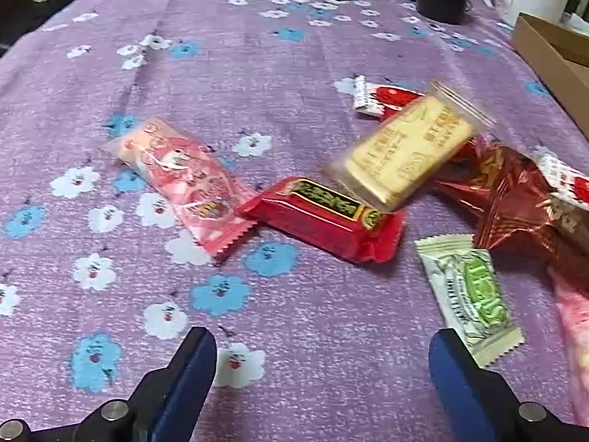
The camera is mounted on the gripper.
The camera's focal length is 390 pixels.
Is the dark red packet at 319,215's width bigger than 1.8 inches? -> nope
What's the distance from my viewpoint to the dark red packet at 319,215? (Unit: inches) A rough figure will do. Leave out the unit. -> 6
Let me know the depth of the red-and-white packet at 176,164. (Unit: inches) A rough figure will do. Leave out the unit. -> 6
